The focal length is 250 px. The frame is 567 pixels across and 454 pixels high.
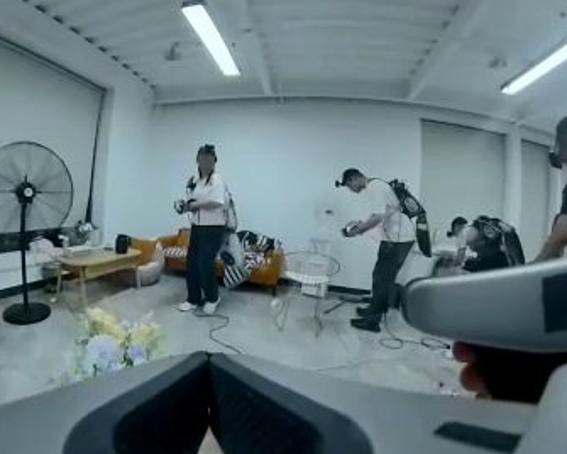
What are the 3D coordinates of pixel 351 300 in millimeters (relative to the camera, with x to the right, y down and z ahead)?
(888, 926, 3327)

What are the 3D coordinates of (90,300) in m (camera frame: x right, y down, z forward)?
(-1.758, 0.710, 1.874)

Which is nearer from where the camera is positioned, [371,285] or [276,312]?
[276,312]

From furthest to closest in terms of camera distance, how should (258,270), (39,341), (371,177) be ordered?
(371,177) > (258,270) > (39,341)

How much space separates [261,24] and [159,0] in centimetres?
98.8

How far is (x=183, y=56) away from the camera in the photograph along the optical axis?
2643mm

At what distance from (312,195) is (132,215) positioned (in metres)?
2.59

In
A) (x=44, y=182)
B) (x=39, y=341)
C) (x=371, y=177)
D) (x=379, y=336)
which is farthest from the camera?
(x=371, y=177)

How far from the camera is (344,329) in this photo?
2.40m

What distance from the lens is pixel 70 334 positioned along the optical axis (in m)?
1.29

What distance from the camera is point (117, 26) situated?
1.86 m

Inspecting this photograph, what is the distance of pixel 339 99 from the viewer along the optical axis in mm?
3520

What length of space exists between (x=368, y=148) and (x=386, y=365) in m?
2.69

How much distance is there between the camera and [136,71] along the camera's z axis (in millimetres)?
2835

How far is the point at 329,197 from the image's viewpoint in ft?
11.63

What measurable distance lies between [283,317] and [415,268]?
174.0cm

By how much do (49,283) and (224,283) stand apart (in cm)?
206.4

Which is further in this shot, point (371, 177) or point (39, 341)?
point (371, 177)

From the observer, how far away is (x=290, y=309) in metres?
2.73

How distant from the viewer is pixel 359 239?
139.17 inches

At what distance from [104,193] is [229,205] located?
1.76 metres

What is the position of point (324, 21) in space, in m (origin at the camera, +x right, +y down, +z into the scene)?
(0.498, -1.920, 2.148)

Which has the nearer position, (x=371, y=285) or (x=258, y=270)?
(x=258, y=270)
